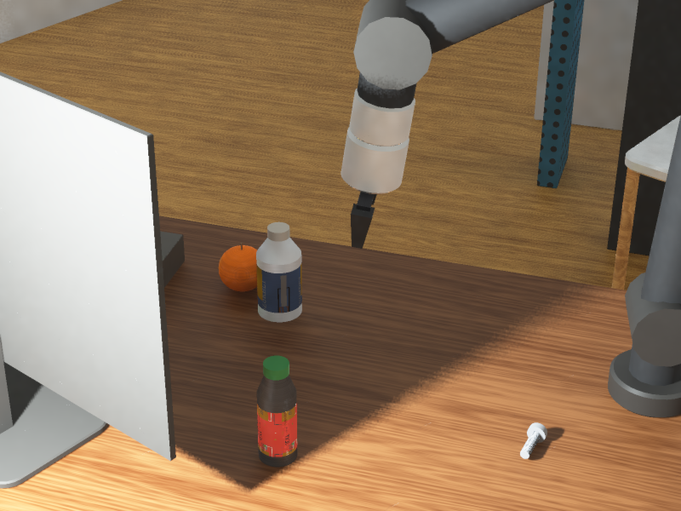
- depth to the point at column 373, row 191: 5.0 ft
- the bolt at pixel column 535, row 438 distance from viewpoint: 5.2 ft
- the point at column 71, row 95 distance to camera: 14.0 ft
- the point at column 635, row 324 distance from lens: 5.2 ft
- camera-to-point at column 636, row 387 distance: 5.4 ft
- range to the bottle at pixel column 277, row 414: 5.0 ft
